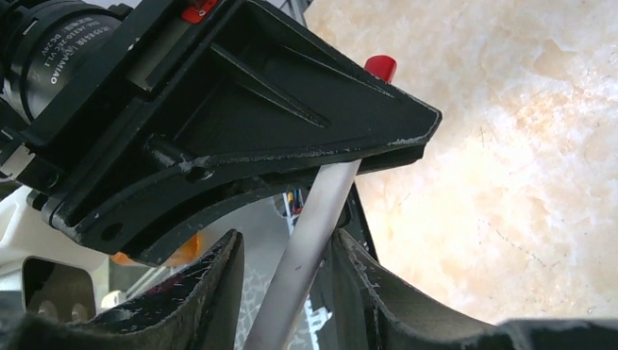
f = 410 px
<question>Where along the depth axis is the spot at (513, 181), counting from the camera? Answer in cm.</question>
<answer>36.3 centimetres</answer>
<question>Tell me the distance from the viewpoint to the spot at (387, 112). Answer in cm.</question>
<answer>13.8 centimetres</answer>
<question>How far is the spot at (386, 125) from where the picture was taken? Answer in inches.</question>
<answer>5.4 inches</answer>
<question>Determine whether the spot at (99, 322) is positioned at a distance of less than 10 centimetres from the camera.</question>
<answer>yes</answer>
